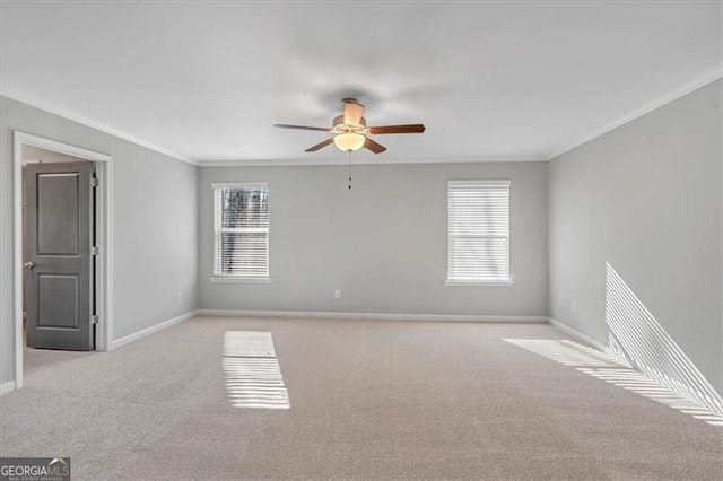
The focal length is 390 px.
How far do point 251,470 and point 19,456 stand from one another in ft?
4.54

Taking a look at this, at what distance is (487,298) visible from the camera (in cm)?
596

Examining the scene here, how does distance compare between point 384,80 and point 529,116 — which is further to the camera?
point 529,116

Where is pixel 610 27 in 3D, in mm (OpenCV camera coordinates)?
(1424, -1217, 2227)

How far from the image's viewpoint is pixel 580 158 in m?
4.88

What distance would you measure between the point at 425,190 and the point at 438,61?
3.43 metres

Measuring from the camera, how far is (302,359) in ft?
13.4

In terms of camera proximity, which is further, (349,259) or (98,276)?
(349,259)

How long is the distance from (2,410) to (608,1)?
15.3 feet

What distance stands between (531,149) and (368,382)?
3.94 metres

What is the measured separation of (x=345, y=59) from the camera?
2.61m

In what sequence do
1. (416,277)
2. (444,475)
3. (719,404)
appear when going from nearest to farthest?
(444,475) → (719,404) → (416,277)

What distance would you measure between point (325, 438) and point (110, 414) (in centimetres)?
160

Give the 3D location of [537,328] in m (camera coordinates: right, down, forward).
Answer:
(2.49, 1.24, 5.53)

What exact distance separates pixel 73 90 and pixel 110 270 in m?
2.03

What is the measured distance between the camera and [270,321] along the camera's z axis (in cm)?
593

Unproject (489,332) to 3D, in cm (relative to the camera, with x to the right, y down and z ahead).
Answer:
(173, 124, 526)

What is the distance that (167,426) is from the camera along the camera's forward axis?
262cm

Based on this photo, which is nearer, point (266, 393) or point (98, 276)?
point (266, 393)

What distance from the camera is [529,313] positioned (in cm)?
589

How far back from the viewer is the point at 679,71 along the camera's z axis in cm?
283

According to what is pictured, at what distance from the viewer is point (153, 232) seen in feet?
17.0

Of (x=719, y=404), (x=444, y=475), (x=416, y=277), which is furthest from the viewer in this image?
(x=416, y=277)
